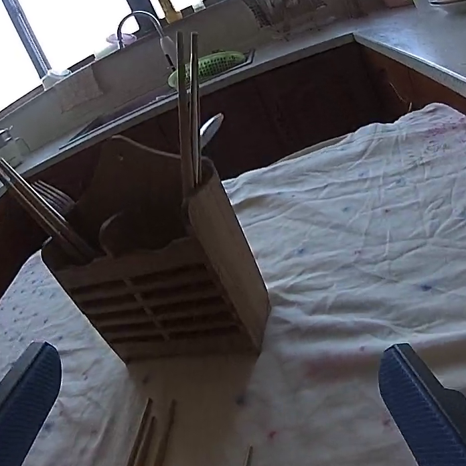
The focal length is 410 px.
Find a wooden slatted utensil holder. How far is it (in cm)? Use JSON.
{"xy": [173, 284], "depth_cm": 29.6}
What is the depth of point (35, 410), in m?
0.091
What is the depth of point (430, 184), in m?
0.401
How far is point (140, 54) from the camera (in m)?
1.741
